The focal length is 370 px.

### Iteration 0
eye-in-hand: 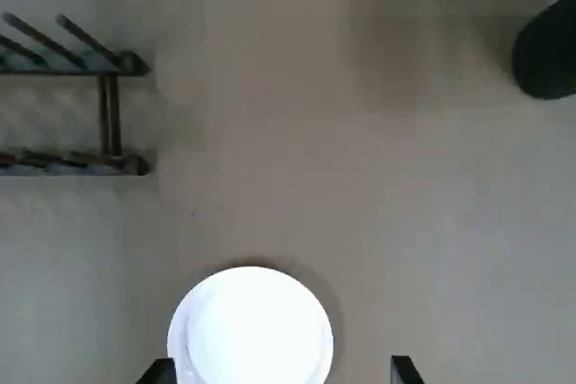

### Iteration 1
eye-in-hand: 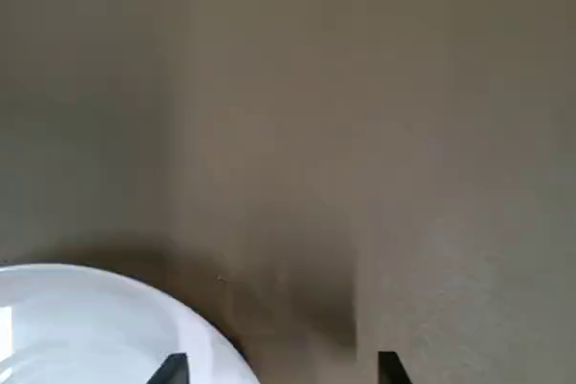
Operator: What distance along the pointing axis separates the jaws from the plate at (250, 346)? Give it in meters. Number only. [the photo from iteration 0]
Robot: 0.264
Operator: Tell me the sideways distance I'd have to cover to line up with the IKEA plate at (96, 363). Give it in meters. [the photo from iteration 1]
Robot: left 0.085
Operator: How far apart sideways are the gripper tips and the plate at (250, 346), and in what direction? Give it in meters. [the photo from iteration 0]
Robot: left 0.058
